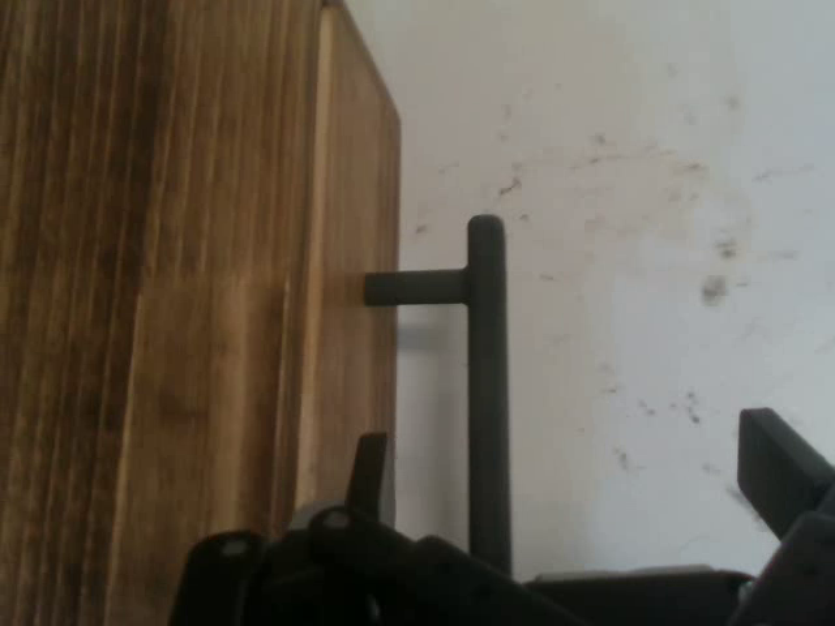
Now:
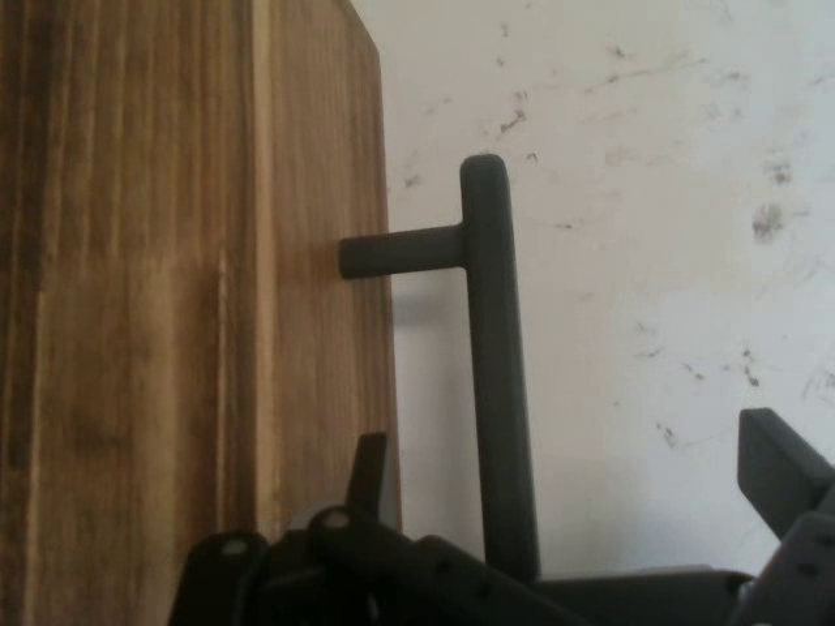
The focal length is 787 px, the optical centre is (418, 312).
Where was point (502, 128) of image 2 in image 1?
[501, 191]
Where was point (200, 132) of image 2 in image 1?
[275, 182]
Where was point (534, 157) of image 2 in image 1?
[526, 217]
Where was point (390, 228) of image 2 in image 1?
[401, 268]
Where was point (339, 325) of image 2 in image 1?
[361, 343]
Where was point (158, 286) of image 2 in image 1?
[236, 297]
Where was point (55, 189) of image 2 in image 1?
[157, 217]
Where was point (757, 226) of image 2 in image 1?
[706, 291]
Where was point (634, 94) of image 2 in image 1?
[612, 174]
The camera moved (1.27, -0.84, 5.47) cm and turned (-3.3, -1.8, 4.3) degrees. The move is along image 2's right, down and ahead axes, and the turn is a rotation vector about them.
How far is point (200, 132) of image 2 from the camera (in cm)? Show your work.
In image 1: (275, 182)
Lens distortion: small
With the camera's turn undone = (275, 182) rotated by (3.3, 1.8, -4.3) degrees = (288, 146)
Disparity in x = 288 − 200 = 88 px
Pixels from centre = 288 − 418 = -130 px
Depth = (focal length × move right − pixels from centre × move ahead) / disparity = (787 × 1.27 − (-130) × 5.47) / 88 = (999.49 − (-711.1)) / 88 = 1710.59 / 88 = 19.4 cm
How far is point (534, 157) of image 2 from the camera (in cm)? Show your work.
In image 1: (526, 217)
Lens distortion: small
With the camera's turn undone = (526, 217) rotated by (3.3, 1.8, -4.3) degrees = (543, 161)
Disparity in x = 543 − 534 = 9 px, too small to triangulate
Depth by eye ≈ 31.4 cm
